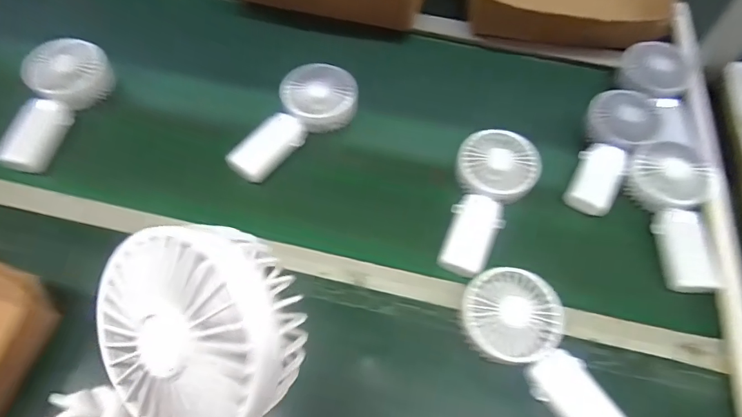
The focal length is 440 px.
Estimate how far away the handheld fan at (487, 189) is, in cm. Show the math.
Opposite edges: (518, 134), (438, 264)
Physical span ≈ 17.4 cm
Span in the image = sqrt((518 - 438)^2 + (264 - 134)^2) = 153 px
Distance from the camera = focal length * physical span / span in the image = 440 * 17.4 / 153 = 50.0 cm
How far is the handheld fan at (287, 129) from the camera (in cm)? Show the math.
Opposite edges: (225, 160), (352, 75)
Physical span ≈ 19.1 cm
Span in the image = sqrt((352 - 225)^2 + (160 - 75)^2) = 153 px
Distance from the camera = focal length * physical span / span in the image = 440 * 19.1 / 153 = 54.9 cm
